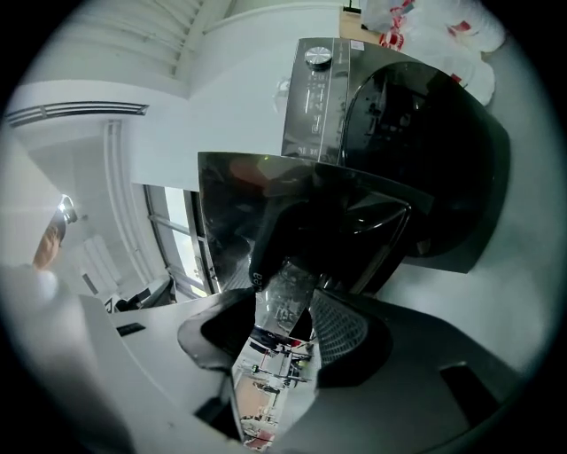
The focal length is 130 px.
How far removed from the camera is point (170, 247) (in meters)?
2.982

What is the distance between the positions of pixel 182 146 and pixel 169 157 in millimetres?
333

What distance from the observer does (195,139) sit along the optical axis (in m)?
1.298

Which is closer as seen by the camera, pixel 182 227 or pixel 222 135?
pixel 222 135

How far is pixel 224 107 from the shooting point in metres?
1.076

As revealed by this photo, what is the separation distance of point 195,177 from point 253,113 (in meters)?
1.057

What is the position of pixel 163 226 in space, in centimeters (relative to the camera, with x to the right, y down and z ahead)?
(-303.5, 6.0, 273.1)

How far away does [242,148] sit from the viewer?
1207 mm

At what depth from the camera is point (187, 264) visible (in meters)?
3.002

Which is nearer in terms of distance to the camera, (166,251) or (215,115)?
(215,115)

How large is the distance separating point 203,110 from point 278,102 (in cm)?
92.8

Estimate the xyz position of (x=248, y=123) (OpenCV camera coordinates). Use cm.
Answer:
(-33.7, -97.0, 109.7)

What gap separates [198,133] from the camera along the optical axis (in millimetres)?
1256

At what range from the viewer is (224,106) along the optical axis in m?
1.073

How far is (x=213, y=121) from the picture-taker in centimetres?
115.9

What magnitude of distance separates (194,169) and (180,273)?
11.384ft

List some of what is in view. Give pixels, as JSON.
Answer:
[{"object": "panel", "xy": [292, 203]}]

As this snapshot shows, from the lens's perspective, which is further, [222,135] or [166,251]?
[166,251]
